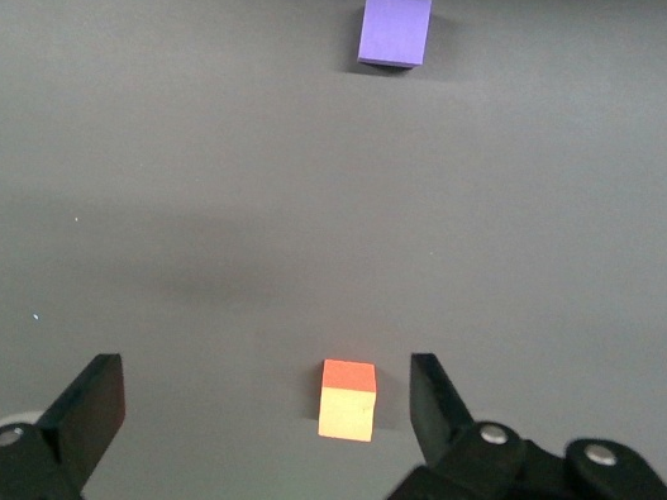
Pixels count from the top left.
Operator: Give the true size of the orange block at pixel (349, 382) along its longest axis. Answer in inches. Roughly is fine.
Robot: 3 inches
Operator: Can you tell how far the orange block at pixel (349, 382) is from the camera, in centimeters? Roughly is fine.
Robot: 56 centimeters
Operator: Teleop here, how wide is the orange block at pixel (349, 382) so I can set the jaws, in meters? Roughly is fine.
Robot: 0.06 meters
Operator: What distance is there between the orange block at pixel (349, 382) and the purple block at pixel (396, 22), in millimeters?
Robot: 391 millimeters
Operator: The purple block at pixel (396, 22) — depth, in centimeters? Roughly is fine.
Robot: 47 centimeters
